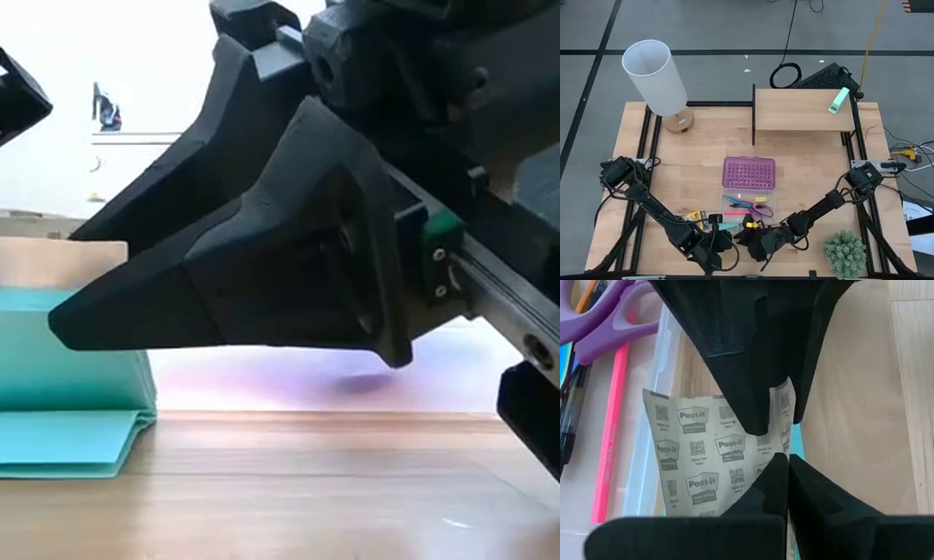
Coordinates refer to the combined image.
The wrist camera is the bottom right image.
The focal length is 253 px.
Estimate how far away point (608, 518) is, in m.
0.14
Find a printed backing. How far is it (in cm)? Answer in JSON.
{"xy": [700, 466], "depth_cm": 11.3}
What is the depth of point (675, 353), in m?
0.16
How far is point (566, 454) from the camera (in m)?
0.15
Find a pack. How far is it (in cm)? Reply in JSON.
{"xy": [781, 448], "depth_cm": 11.5}
